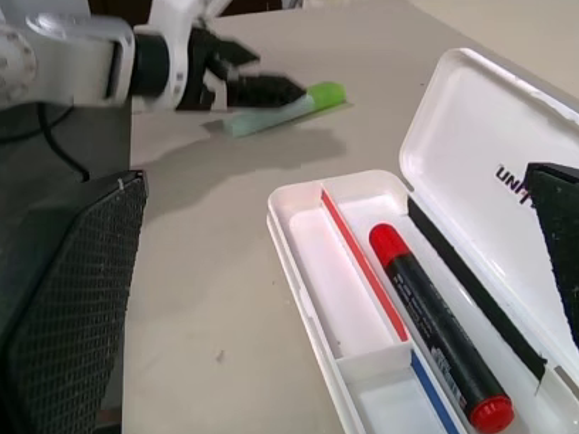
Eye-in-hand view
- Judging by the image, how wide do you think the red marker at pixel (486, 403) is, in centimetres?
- 1.7 cm.
